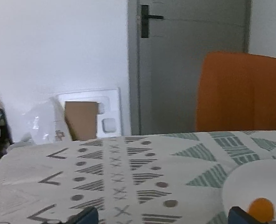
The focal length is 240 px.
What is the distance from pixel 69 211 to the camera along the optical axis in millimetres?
283

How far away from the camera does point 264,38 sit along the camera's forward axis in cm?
137.6

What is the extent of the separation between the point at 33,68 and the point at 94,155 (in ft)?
4.60

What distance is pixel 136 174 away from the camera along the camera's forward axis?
359mm

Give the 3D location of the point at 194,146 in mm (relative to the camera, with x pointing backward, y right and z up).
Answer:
(-437, 109, -66)

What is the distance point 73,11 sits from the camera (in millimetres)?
1474

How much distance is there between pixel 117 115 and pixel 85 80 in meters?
0.34

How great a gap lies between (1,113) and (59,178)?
157.1cm

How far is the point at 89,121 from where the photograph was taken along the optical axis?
166.7cm

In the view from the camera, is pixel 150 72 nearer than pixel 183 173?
No

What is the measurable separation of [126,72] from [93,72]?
0.23 metres

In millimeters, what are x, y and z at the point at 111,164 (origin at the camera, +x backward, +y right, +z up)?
(-394, -47, -89)

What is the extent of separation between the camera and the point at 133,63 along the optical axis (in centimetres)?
161.1

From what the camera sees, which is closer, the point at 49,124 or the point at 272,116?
the point at 272,116

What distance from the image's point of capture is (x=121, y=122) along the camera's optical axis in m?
1.74

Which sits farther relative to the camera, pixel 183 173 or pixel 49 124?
pixel 49 124

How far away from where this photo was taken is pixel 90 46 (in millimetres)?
1564
